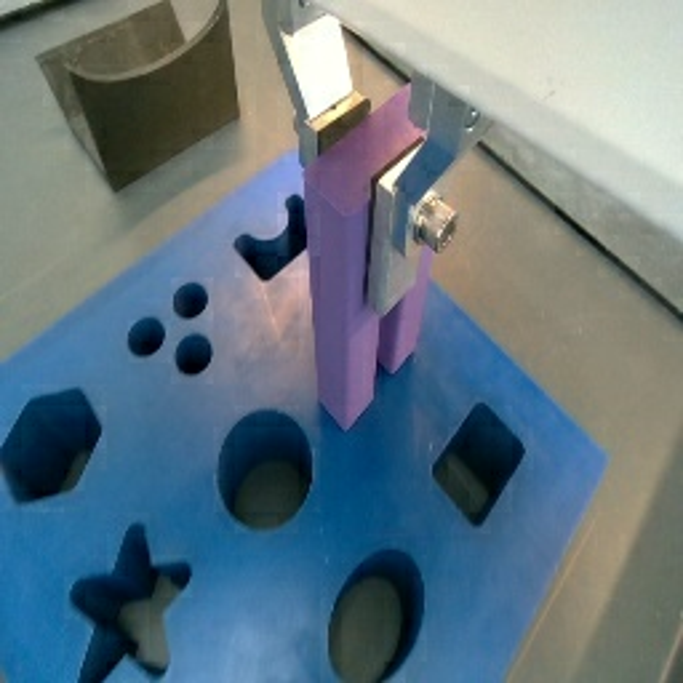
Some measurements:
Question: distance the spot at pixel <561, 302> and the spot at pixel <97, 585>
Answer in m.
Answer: 0.31 metres

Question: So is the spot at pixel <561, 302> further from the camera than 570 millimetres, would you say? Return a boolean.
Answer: false

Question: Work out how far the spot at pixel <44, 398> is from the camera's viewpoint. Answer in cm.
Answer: Roughly 20 centimetres from the viewpoint.

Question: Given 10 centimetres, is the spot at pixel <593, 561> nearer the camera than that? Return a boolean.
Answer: false

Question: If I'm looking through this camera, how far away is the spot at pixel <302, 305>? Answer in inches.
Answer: It's roughly 9 inches from the lens.

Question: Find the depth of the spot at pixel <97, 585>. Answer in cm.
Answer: I'd estimate 17 centimetres.

